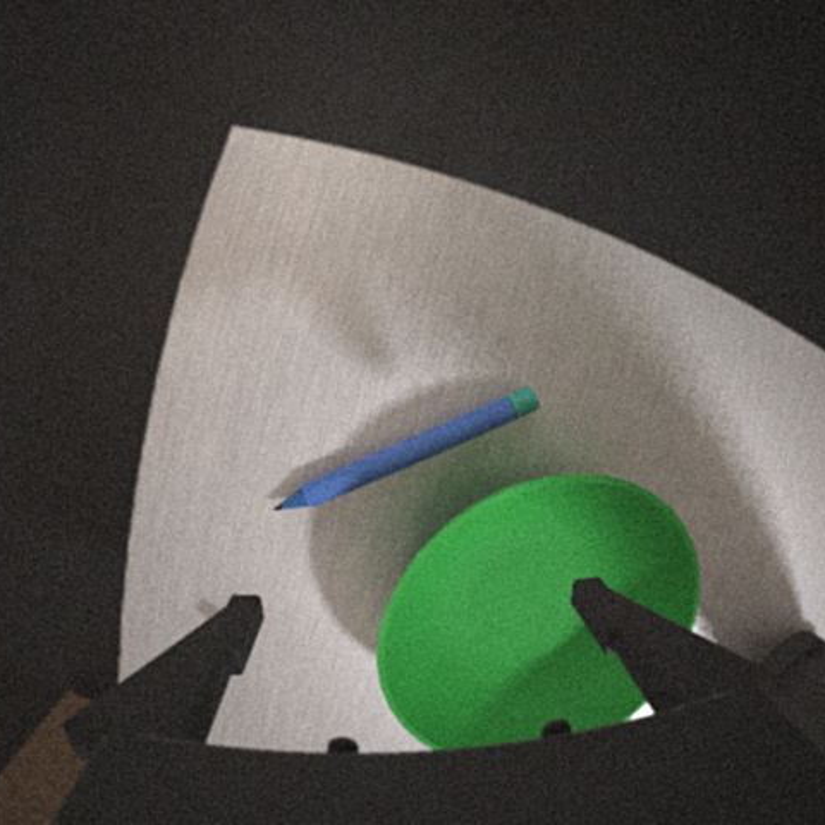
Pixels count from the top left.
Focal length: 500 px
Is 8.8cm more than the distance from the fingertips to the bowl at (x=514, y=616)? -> nope
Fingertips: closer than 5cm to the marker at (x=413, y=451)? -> nope
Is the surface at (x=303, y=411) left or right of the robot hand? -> Left.
